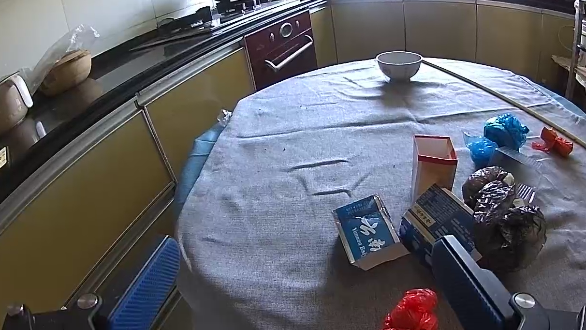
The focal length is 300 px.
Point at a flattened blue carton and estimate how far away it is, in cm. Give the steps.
Pixel: (365, 232)
Edge pixels: (341, 243), (392, 223)
Size in pixels = sqrt((392 - 341)^2 + (243 - 223)^2) = 55 px
Physical size ≈ 5.6 cm
Depth = focal length * physical size / size in pixels = 300 * 5.6 / 55 = 30.5 cm
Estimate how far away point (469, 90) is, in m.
0.610
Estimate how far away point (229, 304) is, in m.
0.277
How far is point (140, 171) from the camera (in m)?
0.549
